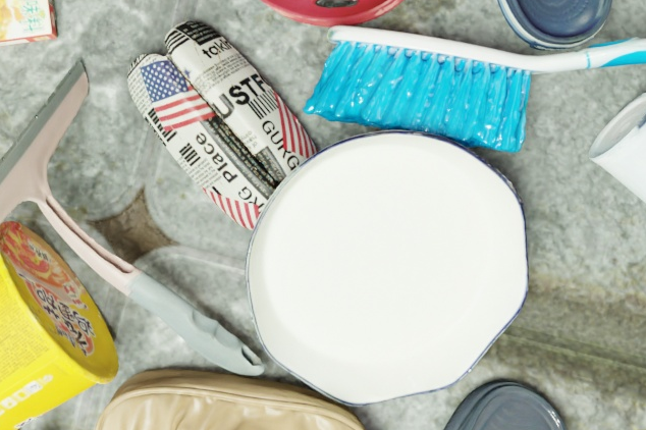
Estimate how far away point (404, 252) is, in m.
0.650
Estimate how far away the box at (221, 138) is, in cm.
71.4
